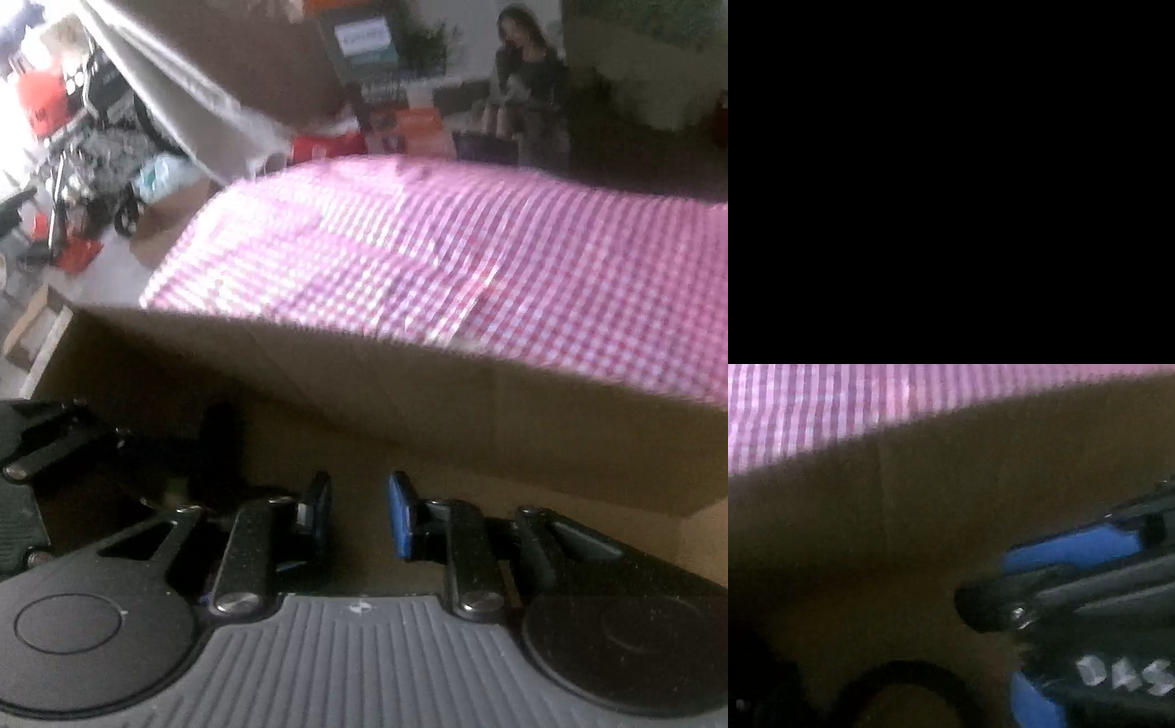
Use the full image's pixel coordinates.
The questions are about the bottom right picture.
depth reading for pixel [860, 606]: 0.20 m
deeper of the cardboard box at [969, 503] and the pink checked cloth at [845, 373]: the pink checked cloth
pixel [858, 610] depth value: 0.20 m
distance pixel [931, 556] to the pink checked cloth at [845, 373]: 0.14 m
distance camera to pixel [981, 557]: 0.22 m
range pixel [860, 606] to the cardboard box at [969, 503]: 0.07 m
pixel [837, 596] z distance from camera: 0.20 m
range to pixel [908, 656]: 0.19 m
